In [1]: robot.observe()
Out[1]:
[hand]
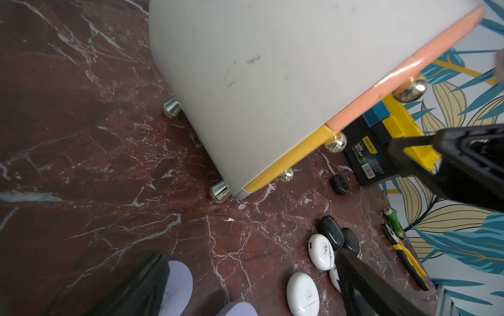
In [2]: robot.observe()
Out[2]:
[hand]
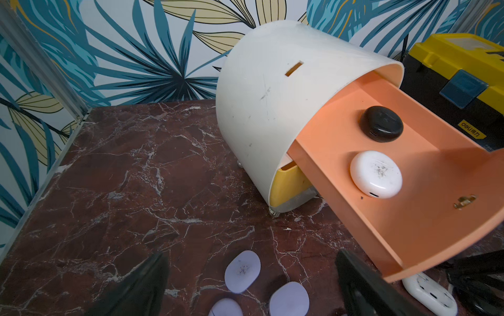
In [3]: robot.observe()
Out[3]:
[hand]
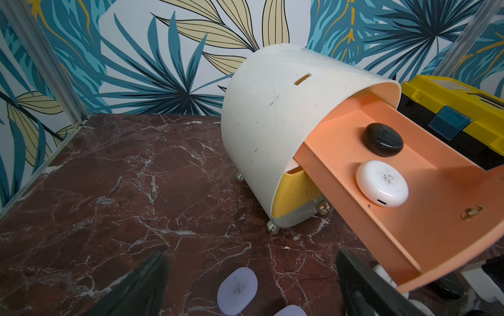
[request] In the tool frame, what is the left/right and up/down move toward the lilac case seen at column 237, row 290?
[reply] 20 millimeters to the left, then 169 millimeters down
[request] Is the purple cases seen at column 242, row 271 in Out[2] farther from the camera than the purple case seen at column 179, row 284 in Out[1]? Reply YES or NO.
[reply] YES
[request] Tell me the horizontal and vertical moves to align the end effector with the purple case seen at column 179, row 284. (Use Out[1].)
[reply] 61 millimeters to the left, then 68 millimeters down
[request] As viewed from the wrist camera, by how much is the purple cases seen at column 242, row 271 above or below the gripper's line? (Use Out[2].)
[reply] 173 millimeters down
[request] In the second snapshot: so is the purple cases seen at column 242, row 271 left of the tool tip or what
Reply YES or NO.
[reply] YES
